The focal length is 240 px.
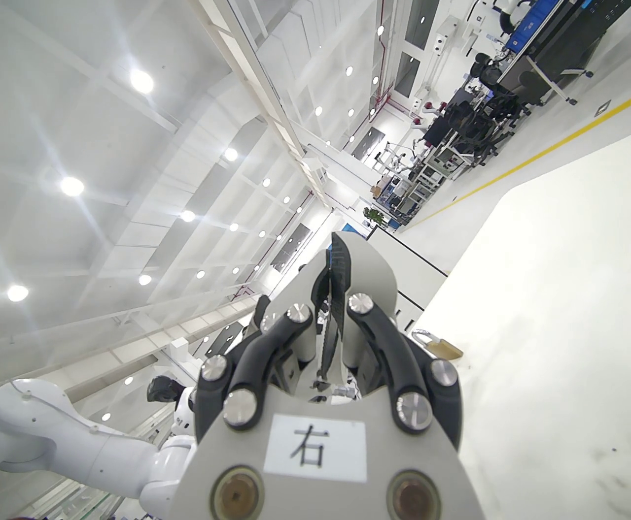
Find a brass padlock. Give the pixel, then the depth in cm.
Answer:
(441, 346), 31.7 cm

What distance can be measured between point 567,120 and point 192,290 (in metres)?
6.244

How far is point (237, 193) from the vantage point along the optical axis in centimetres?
449.4

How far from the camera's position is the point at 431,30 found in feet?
16.738

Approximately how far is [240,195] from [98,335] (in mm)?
3396

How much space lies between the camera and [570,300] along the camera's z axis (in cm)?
20.7

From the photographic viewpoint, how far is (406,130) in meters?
6.033

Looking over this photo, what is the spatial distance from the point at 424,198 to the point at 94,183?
20.080 ft

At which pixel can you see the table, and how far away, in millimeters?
[542,296], 243 millimeters

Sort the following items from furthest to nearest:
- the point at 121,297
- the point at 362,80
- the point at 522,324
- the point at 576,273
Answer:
the point at 362,80 > the point at 121,297 > the point at 522,324 > the point at 576,273

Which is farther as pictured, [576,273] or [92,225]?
[92,225]

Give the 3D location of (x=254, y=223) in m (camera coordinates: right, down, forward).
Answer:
(-1.541, -0.600, 5.484)

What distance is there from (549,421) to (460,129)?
499.9 cm

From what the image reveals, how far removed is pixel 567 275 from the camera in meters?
0.228

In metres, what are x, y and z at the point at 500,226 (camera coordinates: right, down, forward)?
(0.330, -0.041, 0.424)

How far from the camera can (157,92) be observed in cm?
240.4

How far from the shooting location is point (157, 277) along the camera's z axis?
13.234 ft

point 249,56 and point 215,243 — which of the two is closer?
point 249,56

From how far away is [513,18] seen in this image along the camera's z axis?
2537 mm
